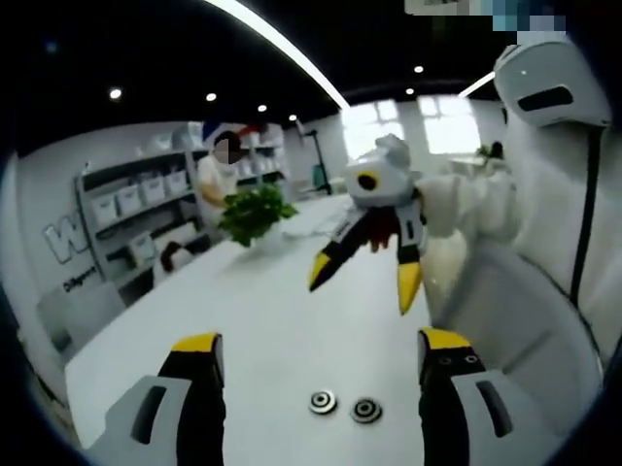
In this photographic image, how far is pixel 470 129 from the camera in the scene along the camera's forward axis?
3.55 meters

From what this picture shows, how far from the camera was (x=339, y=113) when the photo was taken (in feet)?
15.26

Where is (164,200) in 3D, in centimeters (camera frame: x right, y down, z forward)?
(-162.9, -41.3, 176.9)

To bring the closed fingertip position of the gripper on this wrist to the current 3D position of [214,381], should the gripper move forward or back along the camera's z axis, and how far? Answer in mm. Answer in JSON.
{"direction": "back", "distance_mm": 49}

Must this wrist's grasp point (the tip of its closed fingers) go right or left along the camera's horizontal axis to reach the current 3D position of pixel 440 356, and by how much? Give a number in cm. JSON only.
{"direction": "right", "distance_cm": 5.4}

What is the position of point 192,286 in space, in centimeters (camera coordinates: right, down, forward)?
(-52.3, 20.5, 75.2)

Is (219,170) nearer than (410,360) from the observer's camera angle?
No

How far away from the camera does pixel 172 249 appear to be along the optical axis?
164.8cm

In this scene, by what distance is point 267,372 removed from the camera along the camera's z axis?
1.055ft

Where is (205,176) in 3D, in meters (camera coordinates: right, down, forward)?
(-0.869, -0.493, 1.411)

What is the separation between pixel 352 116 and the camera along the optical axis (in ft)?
15.07

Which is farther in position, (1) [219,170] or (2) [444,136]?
(2) [444,136]

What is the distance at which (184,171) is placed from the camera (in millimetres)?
1986

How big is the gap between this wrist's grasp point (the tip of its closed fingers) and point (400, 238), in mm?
146

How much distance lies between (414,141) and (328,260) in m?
5.28

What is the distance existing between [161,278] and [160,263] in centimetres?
15.7

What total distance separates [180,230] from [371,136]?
461.8 cm

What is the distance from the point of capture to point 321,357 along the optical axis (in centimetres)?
33.6

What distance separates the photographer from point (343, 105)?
4291 millimetres

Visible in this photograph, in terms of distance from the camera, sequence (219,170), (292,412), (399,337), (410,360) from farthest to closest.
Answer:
(219,170) > (399,337) > (410,360) > (292,412)

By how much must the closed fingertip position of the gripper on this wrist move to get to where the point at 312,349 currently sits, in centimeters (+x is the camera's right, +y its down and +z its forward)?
(-1.1, 15.7, 24.5)

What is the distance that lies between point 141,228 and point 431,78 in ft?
19.09

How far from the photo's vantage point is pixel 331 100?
4343mm

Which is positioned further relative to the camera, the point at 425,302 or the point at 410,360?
the point at 425,302

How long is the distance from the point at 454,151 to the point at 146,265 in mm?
6204

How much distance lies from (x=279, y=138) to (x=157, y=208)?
322.7 centimetres

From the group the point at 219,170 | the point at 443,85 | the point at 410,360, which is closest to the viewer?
the point at 410,360
